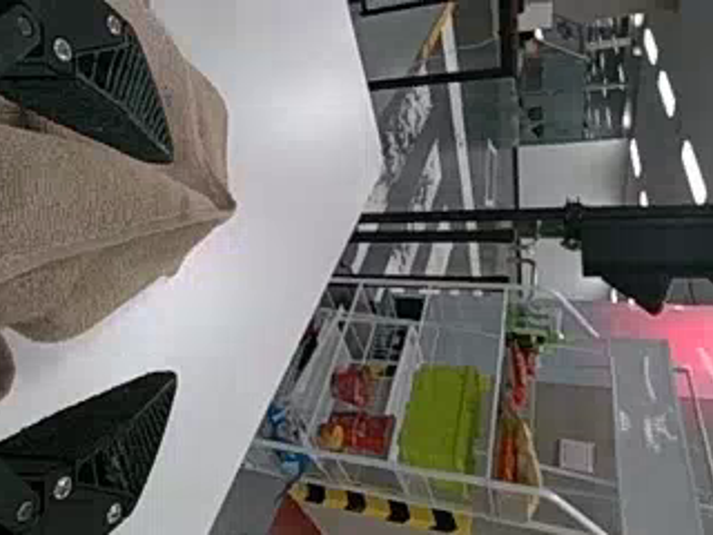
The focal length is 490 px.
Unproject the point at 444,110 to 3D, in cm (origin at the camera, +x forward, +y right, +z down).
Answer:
(489.2, 89.3, -159.5)

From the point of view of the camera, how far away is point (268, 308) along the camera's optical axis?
0.486 metres

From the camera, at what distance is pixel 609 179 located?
9.841 meters

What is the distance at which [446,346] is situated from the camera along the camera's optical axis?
80.15 inches

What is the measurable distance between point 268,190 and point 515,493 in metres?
1.161

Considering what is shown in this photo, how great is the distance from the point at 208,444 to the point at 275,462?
1.361m

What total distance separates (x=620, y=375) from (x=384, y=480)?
0.996 meters

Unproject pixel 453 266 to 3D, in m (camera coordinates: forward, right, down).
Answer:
(5.703, 1.141, -0.012)

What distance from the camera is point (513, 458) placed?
1317 mm

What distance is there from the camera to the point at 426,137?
14.055 feet

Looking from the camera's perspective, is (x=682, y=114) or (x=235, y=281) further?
(x=682, y=114)

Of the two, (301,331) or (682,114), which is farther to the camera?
(682,114)

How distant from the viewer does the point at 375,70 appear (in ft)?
9.894

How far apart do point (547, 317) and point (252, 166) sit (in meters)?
1.442

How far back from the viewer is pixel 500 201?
9.190m

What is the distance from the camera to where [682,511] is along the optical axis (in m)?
1.309

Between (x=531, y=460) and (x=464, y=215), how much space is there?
1.058 metres

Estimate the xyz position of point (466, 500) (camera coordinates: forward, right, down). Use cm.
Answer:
(151.0, 34.6, 73.1)

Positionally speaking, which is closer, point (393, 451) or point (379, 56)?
point (393, 451)

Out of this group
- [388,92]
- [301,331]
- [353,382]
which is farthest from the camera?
[388,92]

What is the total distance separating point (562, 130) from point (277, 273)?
11755 millimetres

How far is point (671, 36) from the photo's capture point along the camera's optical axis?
7466 mm

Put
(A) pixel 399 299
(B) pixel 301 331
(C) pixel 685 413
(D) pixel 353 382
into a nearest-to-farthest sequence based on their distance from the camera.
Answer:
(B) pixel 301 331 → (D) pixel 353 382 → (C) pixel 685 413 → (A) pixel 399 299
